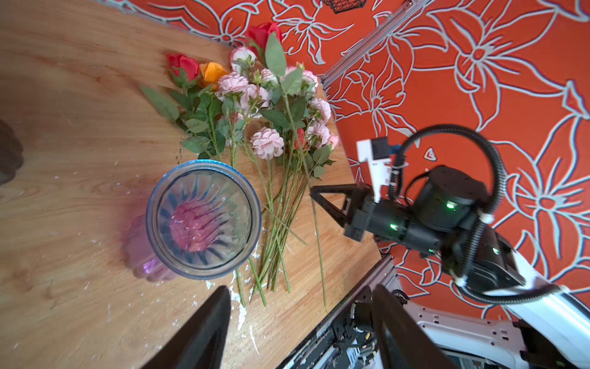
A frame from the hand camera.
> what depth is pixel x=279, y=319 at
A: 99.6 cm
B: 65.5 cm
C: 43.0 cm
C
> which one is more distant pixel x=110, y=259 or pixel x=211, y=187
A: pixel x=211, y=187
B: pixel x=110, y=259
B
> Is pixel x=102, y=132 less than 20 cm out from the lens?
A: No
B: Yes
A
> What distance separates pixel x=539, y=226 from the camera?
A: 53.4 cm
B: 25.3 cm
A
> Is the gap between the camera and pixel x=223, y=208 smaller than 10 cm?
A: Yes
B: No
B
